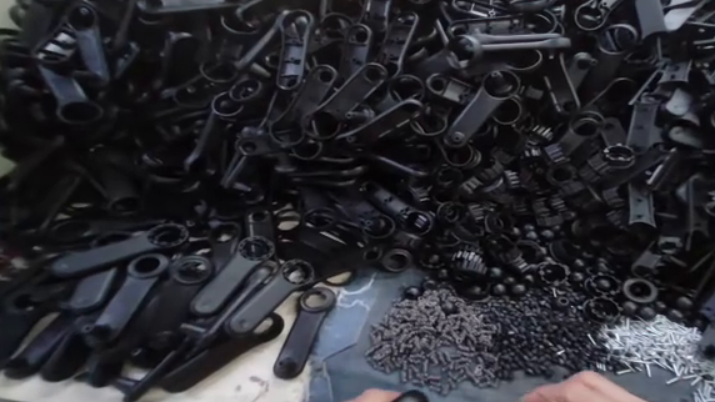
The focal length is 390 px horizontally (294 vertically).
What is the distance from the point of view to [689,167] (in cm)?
31.2

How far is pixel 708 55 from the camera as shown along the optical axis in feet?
1.058

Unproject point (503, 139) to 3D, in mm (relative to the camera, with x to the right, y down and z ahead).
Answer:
(144, -82, 367)

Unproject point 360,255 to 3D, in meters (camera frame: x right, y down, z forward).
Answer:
(0.007, 0.071, 0.398)

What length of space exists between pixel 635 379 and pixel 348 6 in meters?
0.506

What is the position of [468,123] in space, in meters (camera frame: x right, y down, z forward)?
(0.099, -0.090, 0.334)

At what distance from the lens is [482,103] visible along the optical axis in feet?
1.061

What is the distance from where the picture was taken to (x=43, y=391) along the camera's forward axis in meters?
0.357

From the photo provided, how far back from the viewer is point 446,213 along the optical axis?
1.225ft

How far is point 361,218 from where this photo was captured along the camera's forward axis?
39.4 cm

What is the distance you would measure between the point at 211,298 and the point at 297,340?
8.4 cm

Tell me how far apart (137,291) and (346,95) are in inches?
10.72

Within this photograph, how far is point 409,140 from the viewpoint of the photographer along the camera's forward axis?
1.228ft

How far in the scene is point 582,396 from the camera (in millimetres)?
234

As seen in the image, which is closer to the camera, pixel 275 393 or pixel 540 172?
pixel 275 393

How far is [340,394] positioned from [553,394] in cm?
16.0

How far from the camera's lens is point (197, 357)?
337 mm

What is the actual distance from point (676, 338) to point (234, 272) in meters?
0.384

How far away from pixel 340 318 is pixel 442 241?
0.132 m
